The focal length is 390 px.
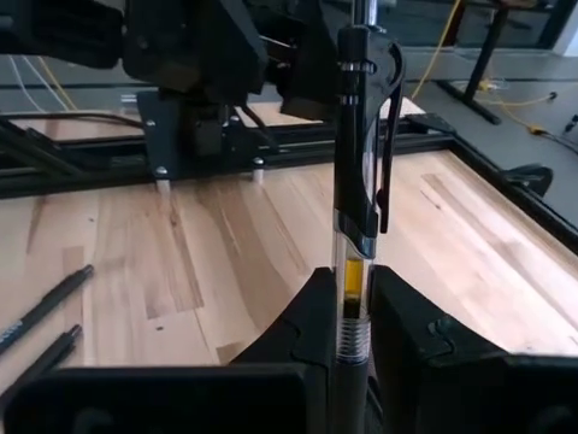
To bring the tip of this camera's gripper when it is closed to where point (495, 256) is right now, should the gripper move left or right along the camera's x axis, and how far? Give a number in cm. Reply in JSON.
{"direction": "right", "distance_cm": 20.7}

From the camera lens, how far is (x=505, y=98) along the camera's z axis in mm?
3226

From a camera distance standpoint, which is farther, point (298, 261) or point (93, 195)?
point (93, 195)

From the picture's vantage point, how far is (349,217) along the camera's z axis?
94mm

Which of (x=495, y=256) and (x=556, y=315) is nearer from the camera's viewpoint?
(x=556, y=315)

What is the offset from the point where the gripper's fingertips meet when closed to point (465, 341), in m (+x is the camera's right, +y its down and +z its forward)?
(0.012, 0.002, -0.046)

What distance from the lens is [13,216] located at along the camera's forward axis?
376mm

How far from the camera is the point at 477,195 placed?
0.495 m

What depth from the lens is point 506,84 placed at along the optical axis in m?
3.502

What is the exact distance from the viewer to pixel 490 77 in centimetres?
346.3

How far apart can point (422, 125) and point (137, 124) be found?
0.411 m

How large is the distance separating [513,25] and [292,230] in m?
4.805

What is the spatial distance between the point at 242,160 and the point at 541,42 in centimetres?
506.5

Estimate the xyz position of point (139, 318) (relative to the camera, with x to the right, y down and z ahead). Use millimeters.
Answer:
(-115, 79, 308)

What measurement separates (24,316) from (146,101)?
324 millimetres

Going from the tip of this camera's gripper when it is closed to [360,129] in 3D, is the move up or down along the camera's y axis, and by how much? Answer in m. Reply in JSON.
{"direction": "up", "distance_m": 0.039}

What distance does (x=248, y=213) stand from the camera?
418 millimetres

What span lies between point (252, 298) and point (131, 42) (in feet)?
0.719

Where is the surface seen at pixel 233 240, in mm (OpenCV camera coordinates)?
(-54, 23, 385)

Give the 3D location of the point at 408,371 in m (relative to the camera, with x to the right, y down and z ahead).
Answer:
(0.020, 0.025, 0.062)

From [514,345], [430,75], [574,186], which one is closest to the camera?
[514,345]

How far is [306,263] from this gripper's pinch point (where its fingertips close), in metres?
0.264

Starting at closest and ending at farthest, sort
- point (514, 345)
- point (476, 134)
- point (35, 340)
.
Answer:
point (35, 340), point (514, 345), point (476, 134)

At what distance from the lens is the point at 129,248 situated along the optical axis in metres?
0.361

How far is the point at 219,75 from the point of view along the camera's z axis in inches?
6.18

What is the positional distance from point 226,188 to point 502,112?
3.168 meters

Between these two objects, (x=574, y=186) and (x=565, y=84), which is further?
(x=565, y=84)
